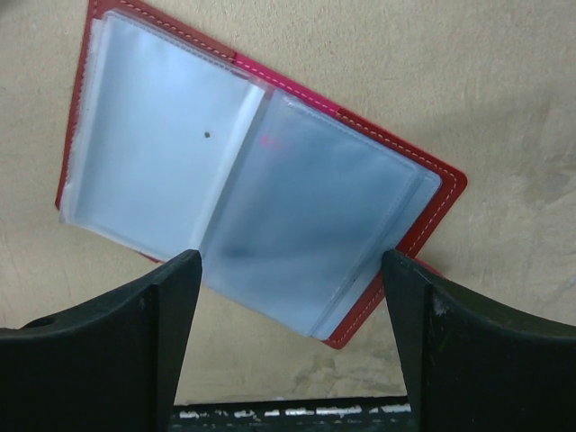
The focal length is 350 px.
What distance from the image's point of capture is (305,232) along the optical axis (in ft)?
0.499

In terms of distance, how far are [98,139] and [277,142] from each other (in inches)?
3.31

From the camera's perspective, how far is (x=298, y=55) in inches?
5.13

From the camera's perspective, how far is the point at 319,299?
16.9 cm

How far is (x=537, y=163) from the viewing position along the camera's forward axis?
13.1cm

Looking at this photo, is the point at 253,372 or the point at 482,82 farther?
the point at 253,372

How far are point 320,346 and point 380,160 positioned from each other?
103 millimetres

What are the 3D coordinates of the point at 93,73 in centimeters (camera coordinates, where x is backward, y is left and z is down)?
(-14.6, 8.4, -6.2)

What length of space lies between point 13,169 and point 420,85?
191 millimetres

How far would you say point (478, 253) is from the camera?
14.9 centimetres

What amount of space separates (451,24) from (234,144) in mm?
88

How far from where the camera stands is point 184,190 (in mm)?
154

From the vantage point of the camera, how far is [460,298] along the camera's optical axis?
0.092 metres

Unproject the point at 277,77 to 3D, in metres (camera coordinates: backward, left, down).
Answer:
(-0.133, 0.006, -0.054)

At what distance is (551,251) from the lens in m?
0.144

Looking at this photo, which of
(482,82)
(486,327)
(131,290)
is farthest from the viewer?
(482,82)

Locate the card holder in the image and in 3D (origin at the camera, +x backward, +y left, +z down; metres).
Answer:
(253, 172), at (-0.144, 0.017, -0.020)

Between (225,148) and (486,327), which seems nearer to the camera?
(486,327)
